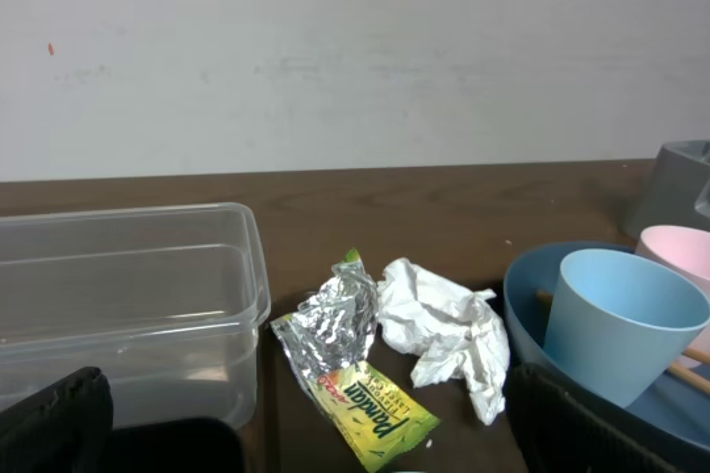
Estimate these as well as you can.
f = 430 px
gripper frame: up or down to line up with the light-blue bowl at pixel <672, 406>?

down

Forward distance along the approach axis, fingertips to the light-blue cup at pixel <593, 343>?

12.3 centimeters

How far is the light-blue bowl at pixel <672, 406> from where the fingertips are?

31.3 centimeters

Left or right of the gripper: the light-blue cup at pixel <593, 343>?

right

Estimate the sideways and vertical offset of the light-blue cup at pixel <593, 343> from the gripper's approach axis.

16.7 centimeters to the right, 9.1 centimeters down

